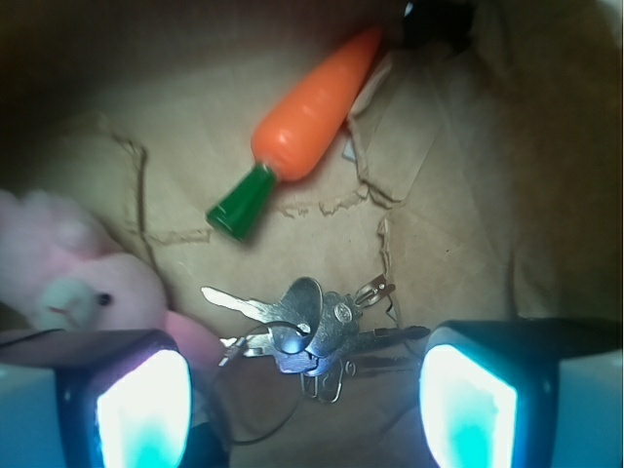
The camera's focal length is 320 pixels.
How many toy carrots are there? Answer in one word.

One

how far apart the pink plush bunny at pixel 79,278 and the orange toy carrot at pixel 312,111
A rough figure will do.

I'd say 0.10 meters.

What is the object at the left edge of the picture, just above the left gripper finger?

It is a pink plush toy that looks like a bunny.

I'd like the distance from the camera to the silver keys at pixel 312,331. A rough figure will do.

Depth: 0.14 meters.

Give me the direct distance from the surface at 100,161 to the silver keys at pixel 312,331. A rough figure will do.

They're about 0.12 meters apart.

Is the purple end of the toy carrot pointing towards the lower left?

That end is green, not purple.

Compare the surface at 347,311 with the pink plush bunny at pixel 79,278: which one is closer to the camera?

The pink plush bunny at pixel 79,278, it seems.

